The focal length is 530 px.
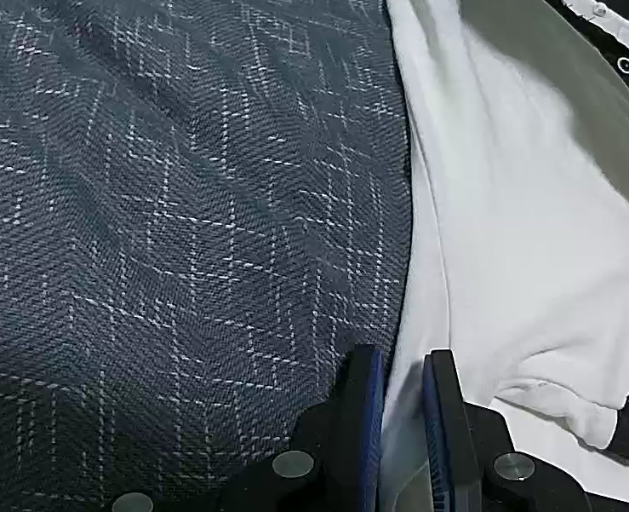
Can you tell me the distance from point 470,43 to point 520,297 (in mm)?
104

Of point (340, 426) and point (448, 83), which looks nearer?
point (340, 426)

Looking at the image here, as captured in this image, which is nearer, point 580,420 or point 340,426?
point 340,426

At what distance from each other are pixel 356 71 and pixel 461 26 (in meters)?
0.063

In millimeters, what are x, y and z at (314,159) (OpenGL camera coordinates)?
(0, 26, -140)

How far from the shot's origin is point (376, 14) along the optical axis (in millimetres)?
183

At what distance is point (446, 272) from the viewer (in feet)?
0.488

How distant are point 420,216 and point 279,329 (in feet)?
0.200

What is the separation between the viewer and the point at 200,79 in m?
0.127

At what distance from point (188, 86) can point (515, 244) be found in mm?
113

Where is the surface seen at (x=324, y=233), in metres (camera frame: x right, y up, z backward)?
(0.003, 0.006, -0.136)

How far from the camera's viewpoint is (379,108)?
0.162 meters

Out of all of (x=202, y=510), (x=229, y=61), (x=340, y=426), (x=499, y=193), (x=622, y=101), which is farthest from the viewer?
(x=622, y=101)

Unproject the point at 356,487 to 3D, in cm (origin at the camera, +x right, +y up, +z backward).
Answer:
(0.6, -3.9, -8.2)

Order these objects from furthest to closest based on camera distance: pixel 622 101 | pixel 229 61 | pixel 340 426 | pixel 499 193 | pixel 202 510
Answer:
pixel 622 101, pixel 499 193, pixel 229 61, pixel 340 426, pixel 202 510

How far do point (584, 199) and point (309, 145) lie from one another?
11.8 centimetres

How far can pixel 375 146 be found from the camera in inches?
6.12

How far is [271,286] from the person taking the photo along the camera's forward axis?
4.67 inches

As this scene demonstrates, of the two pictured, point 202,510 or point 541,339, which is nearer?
point 202,510

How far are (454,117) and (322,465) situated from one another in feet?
0.417

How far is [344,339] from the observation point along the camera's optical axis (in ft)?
0.415

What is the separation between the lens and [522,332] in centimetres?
15.2

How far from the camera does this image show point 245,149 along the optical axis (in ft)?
0.422
